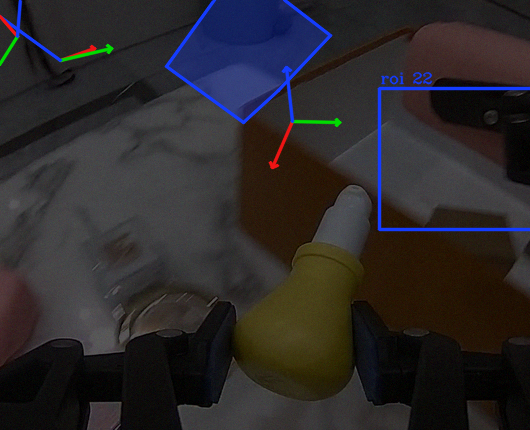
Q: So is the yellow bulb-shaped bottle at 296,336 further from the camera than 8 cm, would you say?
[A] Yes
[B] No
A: A
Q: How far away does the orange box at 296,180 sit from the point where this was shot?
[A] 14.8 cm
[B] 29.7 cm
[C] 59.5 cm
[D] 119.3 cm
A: B
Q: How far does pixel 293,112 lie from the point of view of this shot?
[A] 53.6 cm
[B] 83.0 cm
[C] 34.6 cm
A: C
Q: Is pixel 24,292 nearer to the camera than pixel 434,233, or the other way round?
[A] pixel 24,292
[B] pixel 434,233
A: B
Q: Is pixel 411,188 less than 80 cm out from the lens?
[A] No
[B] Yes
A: B
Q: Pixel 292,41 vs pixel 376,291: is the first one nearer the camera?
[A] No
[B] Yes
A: A
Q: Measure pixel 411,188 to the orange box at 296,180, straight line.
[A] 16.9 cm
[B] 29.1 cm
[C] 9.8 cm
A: A
